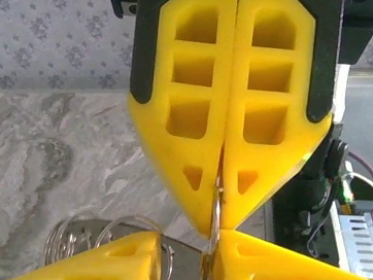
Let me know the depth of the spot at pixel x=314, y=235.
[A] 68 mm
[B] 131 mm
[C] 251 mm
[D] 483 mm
D
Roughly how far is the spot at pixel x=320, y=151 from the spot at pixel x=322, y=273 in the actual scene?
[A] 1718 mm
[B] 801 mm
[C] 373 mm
C
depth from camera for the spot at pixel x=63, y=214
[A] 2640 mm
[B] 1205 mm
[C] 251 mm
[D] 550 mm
D
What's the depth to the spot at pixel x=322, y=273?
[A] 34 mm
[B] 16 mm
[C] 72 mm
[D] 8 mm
C
